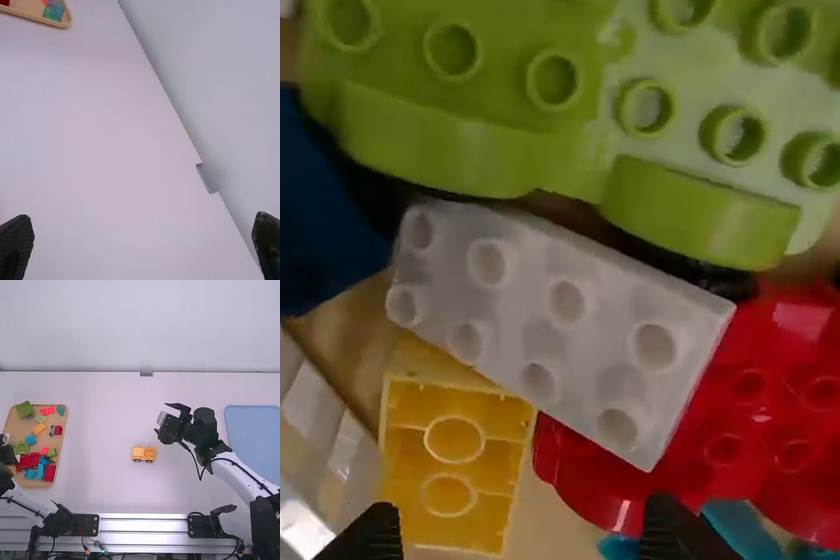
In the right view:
The remaining forward travel before the fingers are even with the yellow block @ <453, 466> is 2.9 cm.
Horizontally, the yellow block @ <453, 466> is offset from the gripper to the left.
Right now, the white block @ <549, 316> is 3.7 cm from the gripper tips.
